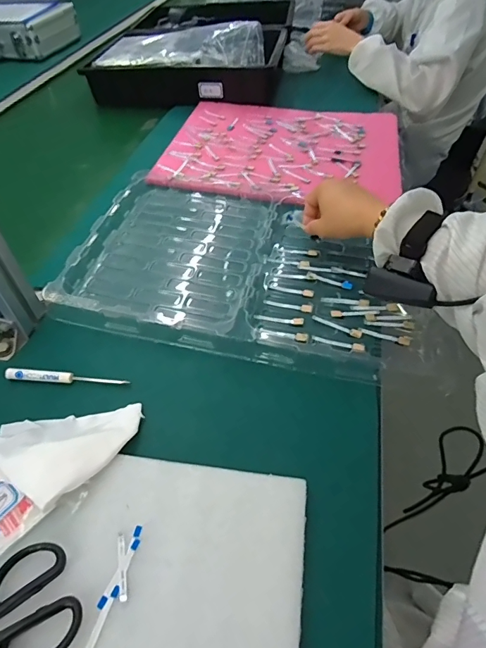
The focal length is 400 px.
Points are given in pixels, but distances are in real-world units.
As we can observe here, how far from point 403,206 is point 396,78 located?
633 mm

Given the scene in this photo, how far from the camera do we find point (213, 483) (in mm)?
348

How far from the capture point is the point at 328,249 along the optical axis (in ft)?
1.883

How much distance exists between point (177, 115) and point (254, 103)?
17.1cm

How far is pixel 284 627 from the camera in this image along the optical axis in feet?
0.952

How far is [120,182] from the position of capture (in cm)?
69.1

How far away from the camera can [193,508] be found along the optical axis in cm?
33.7

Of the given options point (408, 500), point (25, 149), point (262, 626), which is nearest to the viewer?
point (262, 626)

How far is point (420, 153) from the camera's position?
1102 mm

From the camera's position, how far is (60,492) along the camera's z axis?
32.8 cm

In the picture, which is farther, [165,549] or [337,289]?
[337,289]

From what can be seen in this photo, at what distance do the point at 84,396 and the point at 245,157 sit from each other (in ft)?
1.689

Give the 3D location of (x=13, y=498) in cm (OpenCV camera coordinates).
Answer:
(-19.1, 14.5, 33.4)

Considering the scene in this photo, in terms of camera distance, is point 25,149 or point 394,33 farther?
point 394,33

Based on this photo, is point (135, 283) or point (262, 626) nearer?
point (262, 626)

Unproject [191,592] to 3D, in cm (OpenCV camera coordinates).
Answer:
(-3.9, 20.3, 30.3)

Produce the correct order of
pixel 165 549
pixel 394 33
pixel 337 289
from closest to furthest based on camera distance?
pixel 165 549 < pixel 337 289 < pixel 394 33

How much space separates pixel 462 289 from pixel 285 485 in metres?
0.242

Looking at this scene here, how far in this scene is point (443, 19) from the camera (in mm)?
868

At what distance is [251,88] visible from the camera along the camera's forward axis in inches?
33.50

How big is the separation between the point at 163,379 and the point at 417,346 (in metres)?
0.290

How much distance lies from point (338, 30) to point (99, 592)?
113.9 centimetres

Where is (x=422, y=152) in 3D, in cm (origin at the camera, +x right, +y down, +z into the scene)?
(49.1, -47.0, 110.0)
